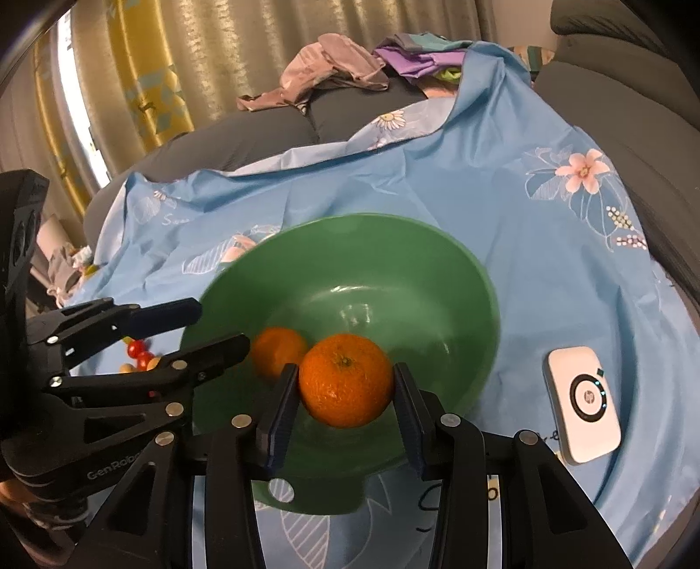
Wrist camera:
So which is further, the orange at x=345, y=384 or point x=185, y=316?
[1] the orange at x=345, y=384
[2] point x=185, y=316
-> 2
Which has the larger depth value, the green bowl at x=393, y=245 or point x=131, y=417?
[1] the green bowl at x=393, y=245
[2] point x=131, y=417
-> 1
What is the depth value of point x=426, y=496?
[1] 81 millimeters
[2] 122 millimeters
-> 2
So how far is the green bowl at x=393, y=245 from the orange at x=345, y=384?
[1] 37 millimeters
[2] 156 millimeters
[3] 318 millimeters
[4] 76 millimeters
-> 2
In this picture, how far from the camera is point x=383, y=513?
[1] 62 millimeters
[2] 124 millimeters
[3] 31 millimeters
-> 2
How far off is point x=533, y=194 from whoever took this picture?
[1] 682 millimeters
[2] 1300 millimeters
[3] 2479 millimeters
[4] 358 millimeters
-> 4
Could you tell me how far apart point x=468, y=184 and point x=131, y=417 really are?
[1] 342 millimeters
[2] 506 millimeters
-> 2
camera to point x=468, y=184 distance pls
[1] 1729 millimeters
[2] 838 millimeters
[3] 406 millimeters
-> 3
